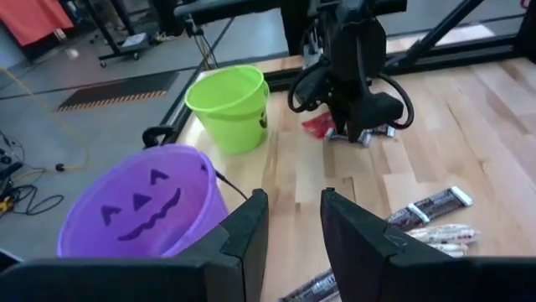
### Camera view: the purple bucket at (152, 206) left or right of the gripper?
It's left for the purple bucket at (152, 206).

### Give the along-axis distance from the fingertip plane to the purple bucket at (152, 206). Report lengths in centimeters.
24.6 centimeters forward.

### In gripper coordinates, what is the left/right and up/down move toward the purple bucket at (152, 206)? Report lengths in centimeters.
Go 18.3 centimeters left and 15.1 centimeters down.

